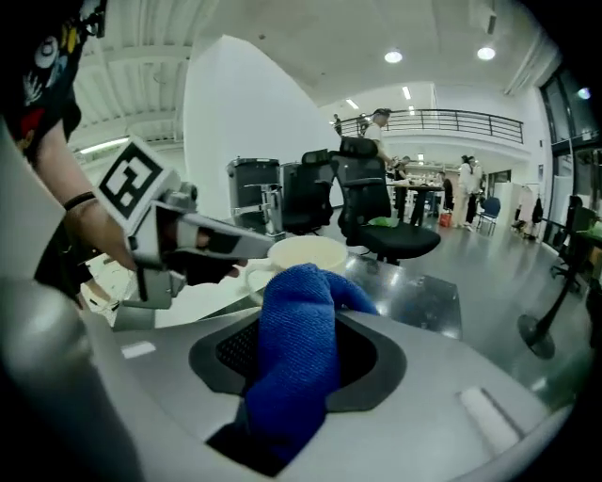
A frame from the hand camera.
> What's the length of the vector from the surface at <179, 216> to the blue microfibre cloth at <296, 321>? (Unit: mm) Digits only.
113
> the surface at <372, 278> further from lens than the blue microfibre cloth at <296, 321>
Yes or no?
yes
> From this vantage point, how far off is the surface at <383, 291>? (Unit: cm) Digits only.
20.2
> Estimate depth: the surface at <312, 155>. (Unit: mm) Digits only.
1438
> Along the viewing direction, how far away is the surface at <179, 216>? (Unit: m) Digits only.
0.091
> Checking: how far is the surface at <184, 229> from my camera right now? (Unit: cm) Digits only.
9.5
